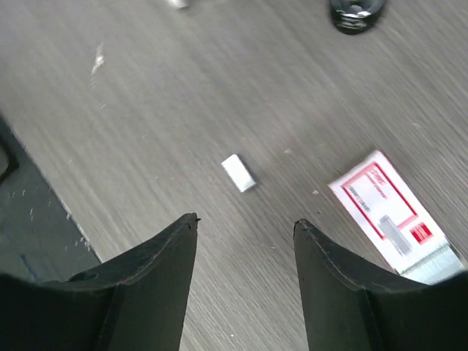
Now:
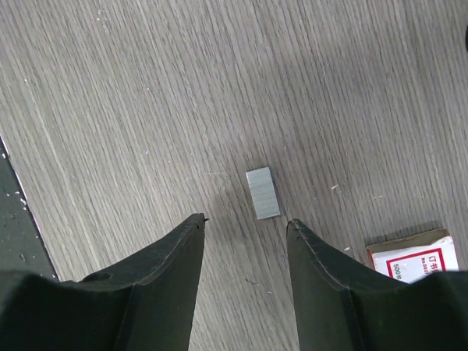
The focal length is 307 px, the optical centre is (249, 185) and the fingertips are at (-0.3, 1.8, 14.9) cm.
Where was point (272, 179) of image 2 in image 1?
[241, 161]
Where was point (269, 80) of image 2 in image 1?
[218, 99]
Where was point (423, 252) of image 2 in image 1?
[364, 169]
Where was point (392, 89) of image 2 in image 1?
[298, 71]
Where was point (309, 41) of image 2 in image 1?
[233, 65]
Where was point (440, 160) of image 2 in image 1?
[352, 103]
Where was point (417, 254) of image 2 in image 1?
[361, 172]
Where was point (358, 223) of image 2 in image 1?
[315, 169]
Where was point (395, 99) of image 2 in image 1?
[302, 76]
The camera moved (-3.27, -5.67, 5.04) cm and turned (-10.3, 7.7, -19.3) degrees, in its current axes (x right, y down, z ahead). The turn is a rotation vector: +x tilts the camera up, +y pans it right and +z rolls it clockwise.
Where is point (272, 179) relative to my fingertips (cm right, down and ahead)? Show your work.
Match in image 1: (241, 161)
Lens distortion: small
With the camera's turn undone = (241, 161) rotated by (10.3, -7.7, 19.3) degrees = (217, 96)
Disparity in y = 96 − 179 = -83 px
Pixels from centre = 96 − 185 = -89 px
Depth = (focal length × move down − pixels from centre × move ahead) ÷ disparity = (307 × (-5.67) − (-89) × 5.04) ÷ (-83) = (-1740.69 − (-448.56)) ÷ (-83) = -1292.13 ÷ (-83) = 15.6 cm
Right of the camera = (x − centre x) × depth ÷ focal length = (272 − 249) × 15.6 ÷ 307 = 1.2 cm
Down from the camera = (y − centre y) × depth ÷ focal length = (179 − 185) × 15.6 ÷ 307 = -0.3 cm
Offset = (right, down, depth) − fingertips = (1.2, -0.3, 15.6) − (-0.3, 1.8, 14.9) = (1.5, -2.1, 0.7) cm
Between the fingers? no
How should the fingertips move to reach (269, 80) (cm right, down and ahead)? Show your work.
Match in image 1: (218, 99)
Lens distortion: small
With the camera's turn undone = (218, 99) rotated by (10.3, -7.7, 19.3) degrees = (215, 21)
Disparity in y = 21 − 80 = -59 px
Pixels from centre = 21 − 185 = -164 px
Depth = (focal length × move down − pixels from centre × move ahead) ÷ disparity = (307 × (-5.67) − (-164) × 5.04) ÷ (-59) = (-1740.69 − (-826.56)) ÷ (-59) = -914.13 ÷ (-59) = 15.5 cm
Right of the camera = (x − centre x) × depth ÷ focal length = (269 − 249) × 15.5 ÷ 307 = 1.0 cm
Down from the camera = (y − centre y) × depth ÷ focal length = (80 − 185) × 15.5 ÷ 307 = -5.3 cm
Offset = (right, down, depth) − fingertips = (1.0, -5.3, 15.5) − (-0.3, 1.8, 14.9) = (1.3, -7.1, 0.6) cm
Between the fingers? no
